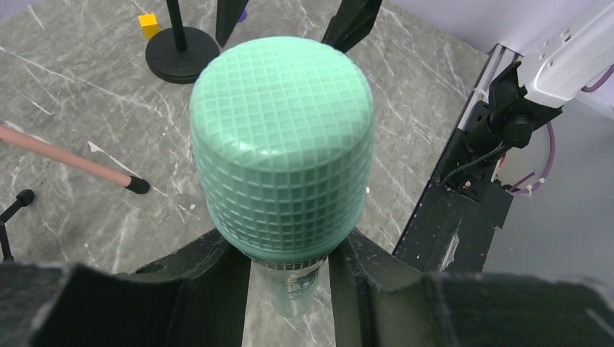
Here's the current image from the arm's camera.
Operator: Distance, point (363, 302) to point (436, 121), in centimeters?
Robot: Around 53.7 centimeters
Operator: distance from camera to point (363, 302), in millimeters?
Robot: Around 61 millimeters
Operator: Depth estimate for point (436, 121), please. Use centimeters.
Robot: Around 53.9 centimeters
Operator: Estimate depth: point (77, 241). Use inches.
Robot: Around 14.6 inches
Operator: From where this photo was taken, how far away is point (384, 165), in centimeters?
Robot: Around 48.3 centimeters
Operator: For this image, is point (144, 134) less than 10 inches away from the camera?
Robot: No
